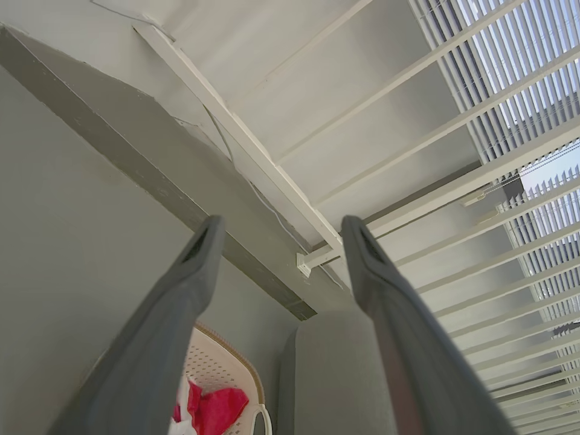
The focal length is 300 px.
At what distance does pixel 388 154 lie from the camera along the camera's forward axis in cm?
107.5

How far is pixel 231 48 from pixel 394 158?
539 millimetres

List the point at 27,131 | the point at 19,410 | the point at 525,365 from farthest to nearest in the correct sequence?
the point at 525,365, the point at 27,131, the point at 19,410

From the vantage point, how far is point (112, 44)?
0.62 metres

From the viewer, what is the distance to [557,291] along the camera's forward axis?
1.19 meters

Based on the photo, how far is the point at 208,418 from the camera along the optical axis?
49.3 centimetres

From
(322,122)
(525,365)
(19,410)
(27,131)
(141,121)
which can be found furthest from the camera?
(525,365)

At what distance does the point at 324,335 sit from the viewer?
2.374 feet

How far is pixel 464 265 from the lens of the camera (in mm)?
1184

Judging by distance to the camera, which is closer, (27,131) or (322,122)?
(27,131)

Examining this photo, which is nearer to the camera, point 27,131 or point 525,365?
point 27,131

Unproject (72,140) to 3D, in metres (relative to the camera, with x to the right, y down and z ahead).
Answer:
(-0.471, -0.167, 0.600)

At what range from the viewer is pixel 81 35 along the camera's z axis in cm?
57.2

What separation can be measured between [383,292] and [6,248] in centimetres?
57.1

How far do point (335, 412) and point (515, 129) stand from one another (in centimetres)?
88.8

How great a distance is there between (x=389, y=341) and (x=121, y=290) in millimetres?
594

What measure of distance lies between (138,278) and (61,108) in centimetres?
39.8

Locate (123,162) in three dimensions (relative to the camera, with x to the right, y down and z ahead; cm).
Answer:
(-38.8, -12.9, 66.3)

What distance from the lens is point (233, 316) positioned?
0.76 metres

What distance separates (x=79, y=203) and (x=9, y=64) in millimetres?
317

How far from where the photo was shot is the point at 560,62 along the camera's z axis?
2.246 feet

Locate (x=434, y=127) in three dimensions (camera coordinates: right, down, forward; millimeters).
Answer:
(484, -304, 1008)
